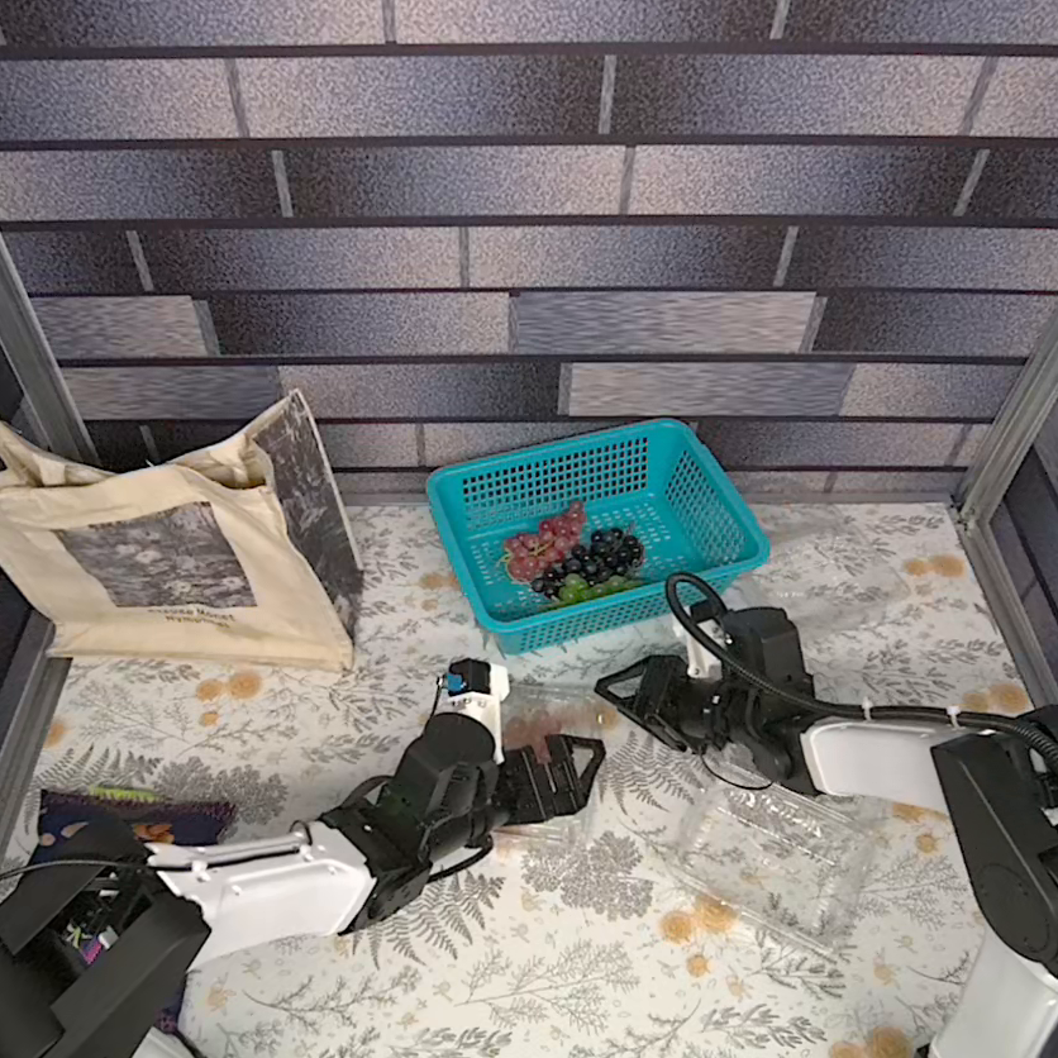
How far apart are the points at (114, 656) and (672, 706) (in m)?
0.645
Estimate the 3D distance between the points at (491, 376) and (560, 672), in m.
0.374
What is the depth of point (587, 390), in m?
1.148
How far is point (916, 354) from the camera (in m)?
1.112
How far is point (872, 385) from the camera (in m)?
1.150
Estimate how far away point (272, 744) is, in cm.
100.6
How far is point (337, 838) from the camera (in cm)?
65.4
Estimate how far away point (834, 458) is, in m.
1.240
